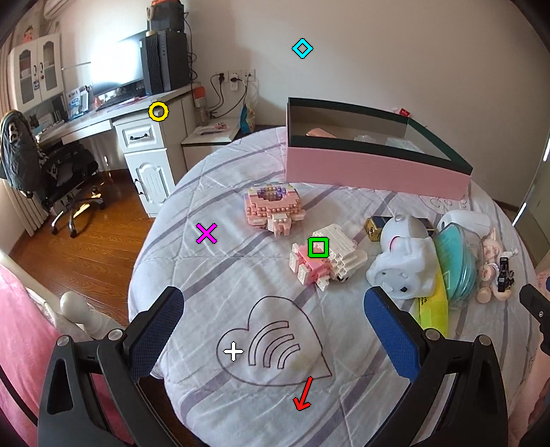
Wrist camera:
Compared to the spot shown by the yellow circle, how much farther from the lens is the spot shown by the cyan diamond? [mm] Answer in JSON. {"answer_mm": 209}
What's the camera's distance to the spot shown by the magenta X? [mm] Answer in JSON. {"answer_mm": 184}
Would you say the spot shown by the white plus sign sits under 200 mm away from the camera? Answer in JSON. {"answer": true}
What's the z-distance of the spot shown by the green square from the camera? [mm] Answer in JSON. {"answer_mm": 157}
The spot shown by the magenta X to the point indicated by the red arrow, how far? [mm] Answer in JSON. {"answer_mm": 154}
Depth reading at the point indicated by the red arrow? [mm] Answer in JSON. {"answer_mm": 87}
